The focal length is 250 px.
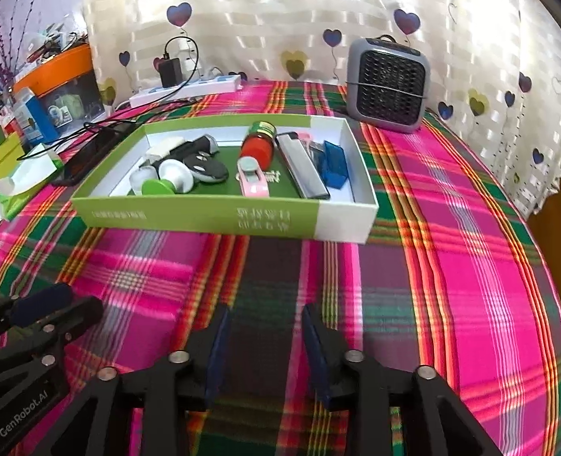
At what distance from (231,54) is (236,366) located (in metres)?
0.60

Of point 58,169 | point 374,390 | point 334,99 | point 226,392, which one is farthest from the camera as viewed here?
point 334,99

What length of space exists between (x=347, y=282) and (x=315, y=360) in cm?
7.2

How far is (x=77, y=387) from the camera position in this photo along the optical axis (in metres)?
0.09

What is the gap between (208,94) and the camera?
0.44 meters

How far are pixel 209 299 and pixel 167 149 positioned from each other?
0.17m

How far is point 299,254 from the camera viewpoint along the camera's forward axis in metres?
0.16

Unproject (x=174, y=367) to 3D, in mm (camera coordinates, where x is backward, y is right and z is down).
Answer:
(-65, -34, 44)

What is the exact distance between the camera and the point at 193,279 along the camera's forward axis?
0.478 feet

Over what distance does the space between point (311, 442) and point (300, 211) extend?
12.8cm

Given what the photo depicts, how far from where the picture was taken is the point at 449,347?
11.2cm

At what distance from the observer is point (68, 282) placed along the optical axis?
0.451 ft

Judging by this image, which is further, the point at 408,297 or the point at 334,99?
the point at 334,99

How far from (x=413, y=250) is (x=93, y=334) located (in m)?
0.23

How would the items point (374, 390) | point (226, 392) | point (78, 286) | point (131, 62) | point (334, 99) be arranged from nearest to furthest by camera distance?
point (374, 390) → point (226, 392) → point (78, 286) → point (334, 99) → point (131, 62)

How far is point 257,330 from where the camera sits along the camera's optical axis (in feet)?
0.41

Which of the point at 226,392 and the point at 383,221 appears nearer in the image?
the point at 226,392

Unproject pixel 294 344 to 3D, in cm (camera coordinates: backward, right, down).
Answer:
(-11.9, 0.8, 6.1)

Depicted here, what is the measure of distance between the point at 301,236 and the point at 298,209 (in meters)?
0.03

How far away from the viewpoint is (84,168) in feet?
0.80

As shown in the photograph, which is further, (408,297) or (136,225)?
(136,225)

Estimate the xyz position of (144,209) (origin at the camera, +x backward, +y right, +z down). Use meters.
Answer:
(-0.156, -0.096, -0.014)

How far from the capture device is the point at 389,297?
138 mm
